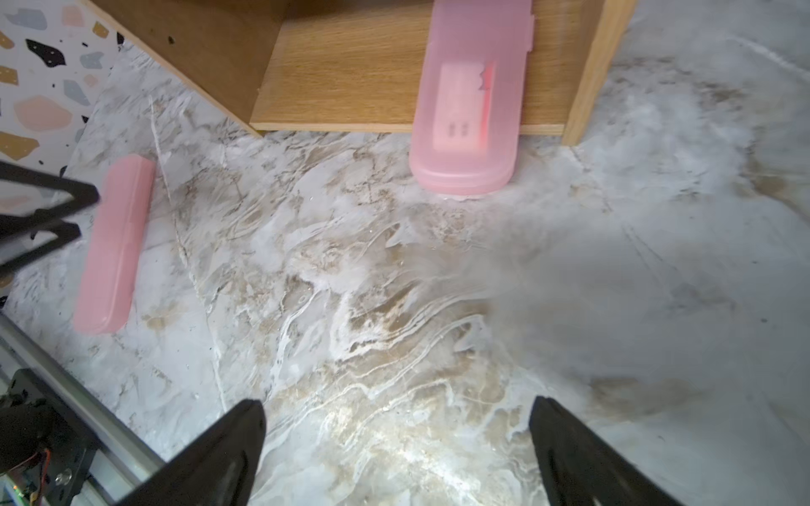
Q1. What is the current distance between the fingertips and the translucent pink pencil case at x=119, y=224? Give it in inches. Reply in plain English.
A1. The distance from the fingertips to the translucent pink pencil case at x=119, y=224 is 17 in.

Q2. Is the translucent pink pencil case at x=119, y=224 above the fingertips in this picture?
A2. Yes.

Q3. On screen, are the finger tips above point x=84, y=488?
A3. Yes.

